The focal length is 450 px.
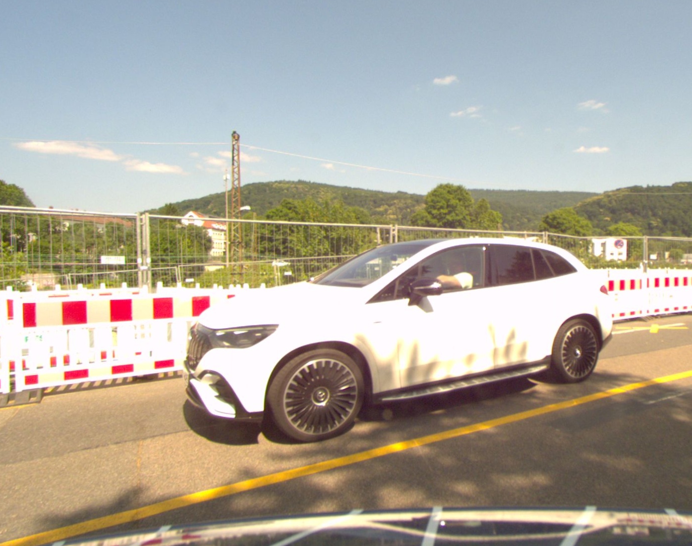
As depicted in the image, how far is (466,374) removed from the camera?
4.09 m

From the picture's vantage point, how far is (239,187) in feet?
108

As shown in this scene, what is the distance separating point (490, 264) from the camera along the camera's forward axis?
4549mm

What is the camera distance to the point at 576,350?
463 cm

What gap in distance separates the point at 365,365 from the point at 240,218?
99.1 ft

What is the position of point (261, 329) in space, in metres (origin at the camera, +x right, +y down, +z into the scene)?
(-0.62, 0.46, 3.84)

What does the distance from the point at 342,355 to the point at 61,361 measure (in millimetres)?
5851

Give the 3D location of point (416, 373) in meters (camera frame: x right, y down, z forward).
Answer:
(0.65, 0.88, 3.90)

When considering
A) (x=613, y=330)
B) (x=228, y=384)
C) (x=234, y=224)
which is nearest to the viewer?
(x=228, y=384)

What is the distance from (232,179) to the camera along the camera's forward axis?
107 ft

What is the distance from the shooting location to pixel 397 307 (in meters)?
3.96

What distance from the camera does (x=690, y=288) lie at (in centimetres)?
983

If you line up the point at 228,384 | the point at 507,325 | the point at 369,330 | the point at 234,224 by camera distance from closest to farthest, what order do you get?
the point at 228,384
the point at 369,330
the point at 507,325
the point at 234,224

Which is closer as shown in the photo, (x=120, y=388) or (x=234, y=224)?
(x=120, y=388)

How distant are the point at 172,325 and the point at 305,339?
2705 mm

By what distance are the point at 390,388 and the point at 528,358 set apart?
165 cm

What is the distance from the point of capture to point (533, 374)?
4436 mm

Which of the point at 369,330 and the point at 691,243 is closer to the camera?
the point at 369,330

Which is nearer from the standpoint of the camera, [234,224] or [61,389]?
[61,389]

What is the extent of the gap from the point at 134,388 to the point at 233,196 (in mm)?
28185

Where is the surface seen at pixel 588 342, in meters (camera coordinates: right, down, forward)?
(2.78, 0.80, 4.72)

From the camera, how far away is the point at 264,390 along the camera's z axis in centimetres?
345

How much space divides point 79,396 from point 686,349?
8701 mm
